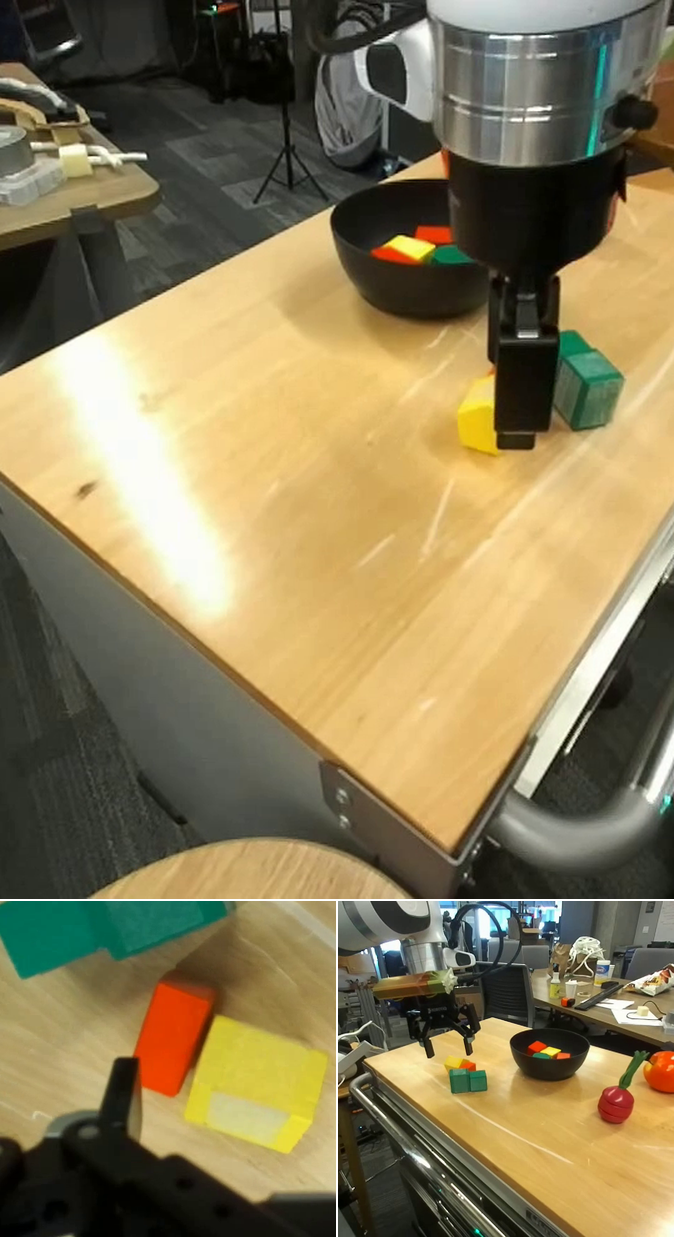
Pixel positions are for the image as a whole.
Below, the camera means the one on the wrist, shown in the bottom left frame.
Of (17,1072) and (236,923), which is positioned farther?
(17,1072)

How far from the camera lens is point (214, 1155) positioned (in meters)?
0.22

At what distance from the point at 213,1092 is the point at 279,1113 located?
0.02 m

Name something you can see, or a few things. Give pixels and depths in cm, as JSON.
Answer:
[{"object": "red block", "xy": [174, 1036], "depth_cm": 17.3}, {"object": "yellow block", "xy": [259, 1080], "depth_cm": 16.3}]

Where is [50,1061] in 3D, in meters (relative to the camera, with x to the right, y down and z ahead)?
(-0.048, -0.003, 0.216)

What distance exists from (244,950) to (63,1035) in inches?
3.14

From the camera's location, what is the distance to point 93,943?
0.16 metres

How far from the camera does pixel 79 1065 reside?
0.702 ft

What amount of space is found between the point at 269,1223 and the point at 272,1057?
0.09m

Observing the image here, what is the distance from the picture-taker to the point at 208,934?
0.19m

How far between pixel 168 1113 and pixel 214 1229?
5.34 inches

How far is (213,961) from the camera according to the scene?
19.0cm

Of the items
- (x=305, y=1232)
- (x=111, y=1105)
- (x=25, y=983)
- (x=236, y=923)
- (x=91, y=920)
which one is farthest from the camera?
(x=25, y=983)

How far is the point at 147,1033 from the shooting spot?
0.570 ft

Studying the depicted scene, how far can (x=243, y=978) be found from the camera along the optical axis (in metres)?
0.19

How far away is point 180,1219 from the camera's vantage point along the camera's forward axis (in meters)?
0.08

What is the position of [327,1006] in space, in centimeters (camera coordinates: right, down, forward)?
(5.9, -2.3, 18.7)
